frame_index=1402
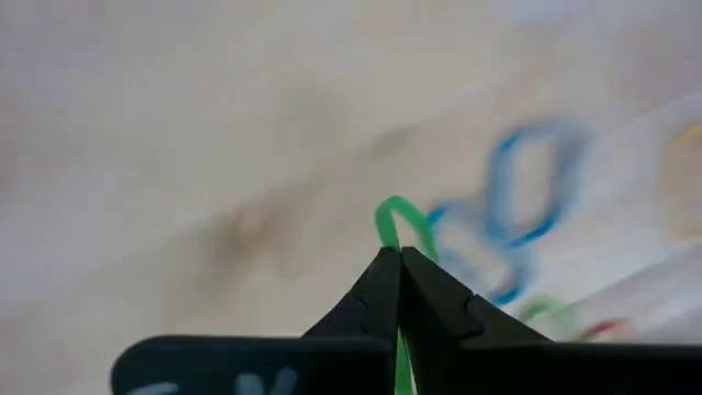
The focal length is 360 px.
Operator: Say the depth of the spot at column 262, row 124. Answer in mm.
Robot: Roughly 160 mm
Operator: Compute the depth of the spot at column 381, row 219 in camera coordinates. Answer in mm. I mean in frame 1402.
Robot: Roughly 181 mm
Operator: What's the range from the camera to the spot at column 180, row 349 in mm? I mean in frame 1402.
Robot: Roughly 35 mm
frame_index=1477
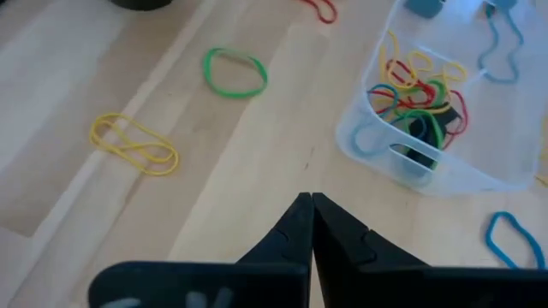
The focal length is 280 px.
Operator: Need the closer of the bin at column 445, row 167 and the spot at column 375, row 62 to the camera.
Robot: The bin at column 445, row 167
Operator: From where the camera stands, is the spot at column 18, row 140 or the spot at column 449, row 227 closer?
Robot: The spot at column 18, row 140
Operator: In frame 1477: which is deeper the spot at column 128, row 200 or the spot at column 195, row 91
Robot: The spot at column 195, row 91
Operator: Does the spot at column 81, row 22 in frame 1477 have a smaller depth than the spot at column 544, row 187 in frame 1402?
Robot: Nope
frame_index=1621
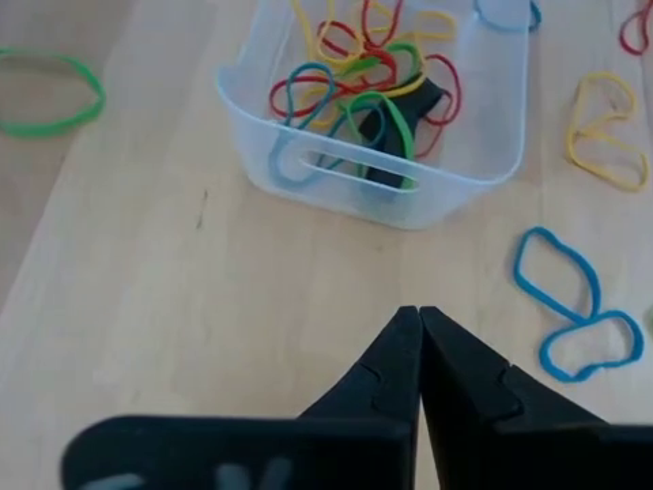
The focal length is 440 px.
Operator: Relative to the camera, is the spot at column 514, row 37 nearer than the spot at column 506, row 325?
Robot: Nope
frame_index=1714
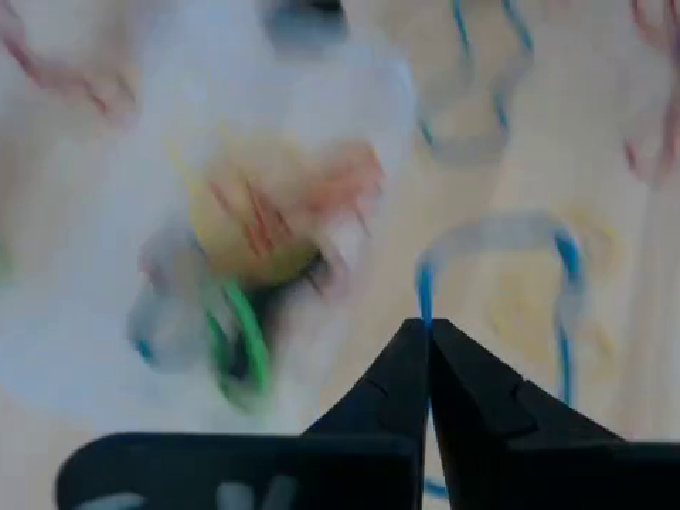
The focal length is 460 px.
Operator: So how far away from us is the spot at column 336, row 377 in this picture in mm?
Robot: Roughly 263 mm
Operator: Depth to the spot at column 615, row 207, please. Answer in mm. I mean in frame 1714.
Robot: Roughly 270 mm
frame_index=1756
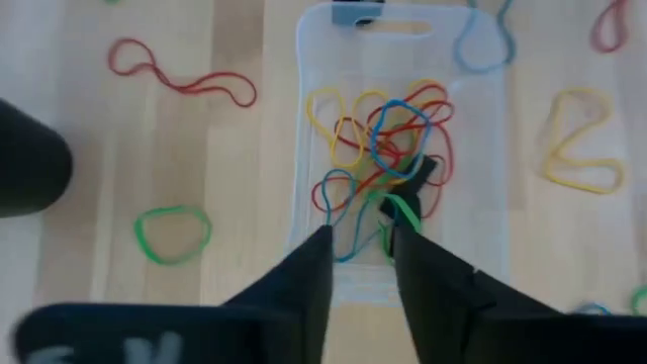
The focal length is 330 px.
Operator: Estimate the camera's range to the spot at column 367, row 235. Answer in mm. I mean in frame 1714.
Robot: Roughly 276 mm
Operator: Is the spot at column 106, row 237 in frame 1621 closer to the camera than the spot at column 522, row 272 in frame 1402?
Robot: Nope
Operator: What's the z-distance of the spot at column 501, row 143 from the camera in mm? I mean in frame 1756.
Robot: Roughly 291 mm
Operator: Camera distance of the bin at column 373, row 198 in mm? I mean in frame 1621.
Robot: Roughly 234 mm
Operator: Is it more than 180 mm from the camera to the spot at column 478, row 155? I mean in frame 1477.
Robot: Yep
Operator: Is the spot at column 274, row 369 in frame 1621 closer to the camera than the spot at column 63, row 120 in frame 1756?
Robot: Yep
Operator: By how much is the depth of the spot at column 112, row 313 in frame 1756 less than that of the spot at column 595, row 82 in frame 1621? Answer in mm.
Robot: 294 mm
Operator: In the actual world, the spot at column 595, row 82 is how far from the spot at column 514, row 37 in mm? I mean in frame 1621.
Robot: Roughly 73 mm
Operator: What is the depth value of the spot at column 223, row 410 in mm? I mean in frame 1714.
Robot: Roughly 265 mm
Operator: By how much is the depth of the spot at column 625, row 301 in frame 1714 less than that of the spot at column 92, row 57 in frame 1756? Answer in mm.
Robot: 46 mm
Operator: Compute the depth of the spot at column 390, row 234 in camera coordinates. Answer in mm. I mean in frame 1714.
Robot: Roughly 277 mm
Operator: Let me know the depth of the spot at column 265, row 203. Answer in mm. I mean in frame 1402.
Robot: Roughly 170 mm
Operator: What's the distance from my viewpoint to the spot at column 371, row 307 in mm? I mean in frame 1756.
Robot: Roughly 273 mm
